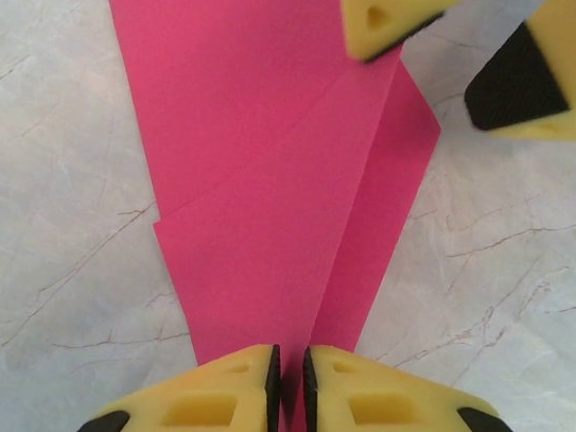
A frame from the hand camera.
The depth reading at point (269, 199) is 12.2 centimetres.
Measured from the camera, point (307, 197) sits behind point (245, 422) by 5.7 centimetres.
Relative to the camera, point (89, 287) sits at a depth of 12.5 centimetres.
